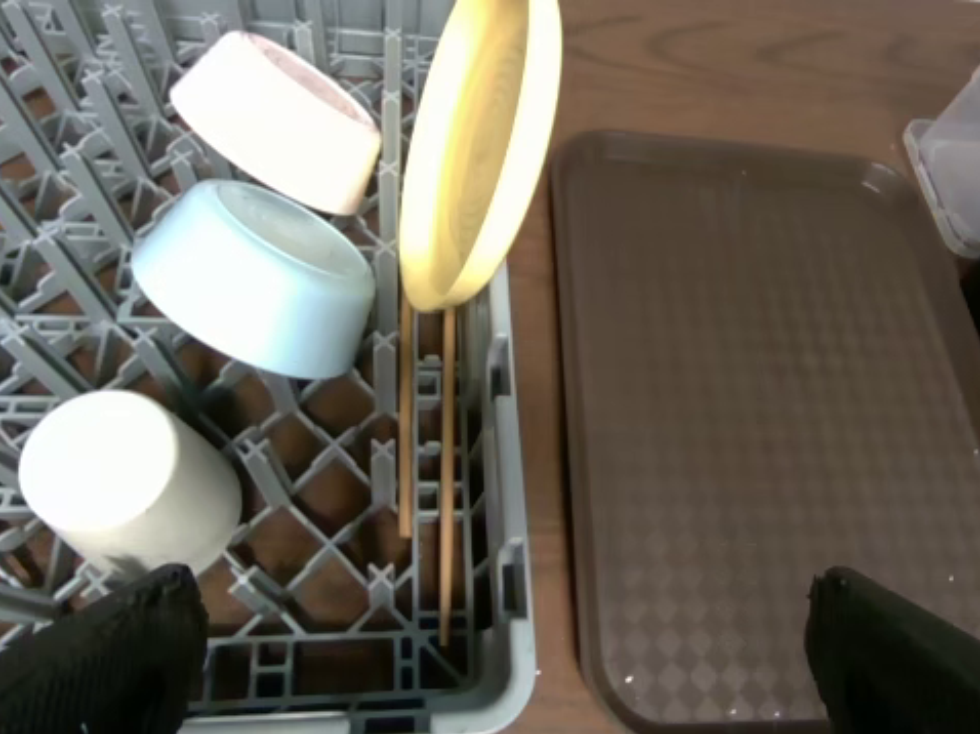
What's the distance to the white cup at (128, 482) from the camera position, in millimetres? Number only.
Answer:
255
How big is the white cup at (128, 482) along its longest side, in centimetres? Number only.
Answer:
10.0
